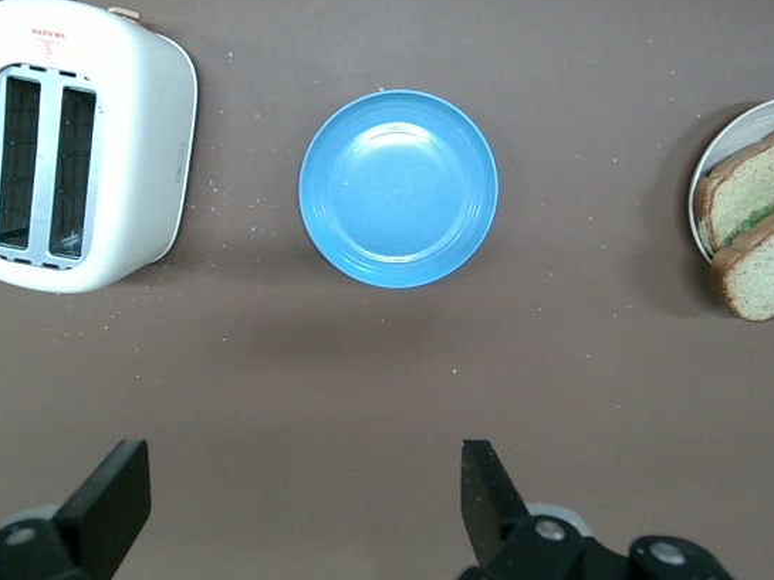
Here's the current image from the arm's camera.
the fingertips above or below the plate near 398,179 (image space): Below.
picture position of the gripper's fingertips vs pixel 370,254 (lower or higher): Lower.
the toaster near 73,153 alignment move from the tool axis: 198 mm to the left / 111 mm up.
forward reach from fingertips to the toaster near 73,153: 271 mm.
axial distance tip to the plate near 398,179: 409 mm.
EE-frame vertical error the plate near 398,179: 95 mm up.
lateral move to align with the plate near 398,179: 68 mm to the right.
